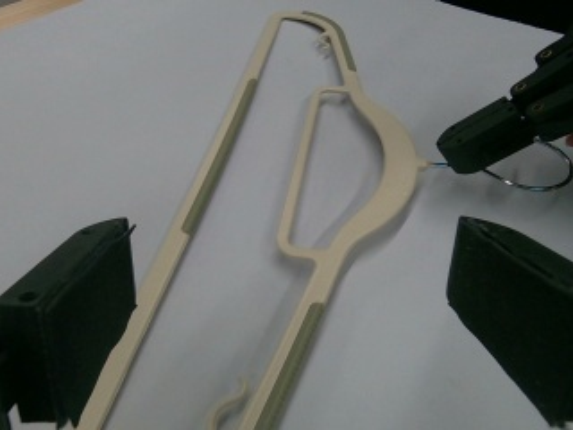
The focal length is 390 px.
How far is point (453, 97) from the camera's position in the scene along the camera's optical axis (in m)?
0.310

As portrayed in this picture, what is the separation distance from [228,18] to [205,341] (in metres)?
0.313

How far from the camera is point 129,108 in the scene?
26.7cm

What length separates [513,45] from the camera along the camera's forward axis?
0.373 metres

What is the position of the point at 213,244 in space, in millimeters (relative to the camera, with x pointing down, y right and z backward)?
(15, -38, -201)

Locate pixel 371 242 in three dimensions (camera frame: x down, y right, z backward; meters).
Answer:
(0.015, 0.045, -0.212)

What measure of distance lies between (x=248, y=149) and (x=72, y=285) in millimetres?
194

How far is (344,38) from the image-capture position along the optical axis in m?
0.356

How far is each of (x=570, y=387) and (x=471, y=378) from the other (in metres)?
0.114

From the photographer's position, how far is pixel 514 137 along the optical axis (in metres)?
0.207

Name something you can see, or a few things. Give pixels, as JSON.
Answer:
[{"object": "wire hook", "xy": [572, 171]}]

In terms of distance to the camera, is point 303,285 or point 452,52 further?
point 452,52

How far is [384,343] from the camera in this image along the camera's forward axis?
177 mm

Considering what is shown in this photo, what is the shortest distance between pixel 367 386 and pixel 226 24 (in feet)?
1.075

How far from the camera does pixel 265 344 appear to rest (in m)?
0.170

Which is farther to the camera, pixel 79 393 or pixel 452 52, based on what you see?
pixel 452 52

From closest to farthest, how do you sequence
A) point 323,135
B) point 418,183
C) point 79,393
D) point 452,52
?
point 79,393
point 418,183
point 323,135
point 452,52

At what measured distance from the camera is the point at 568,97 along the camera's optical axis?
187 mm
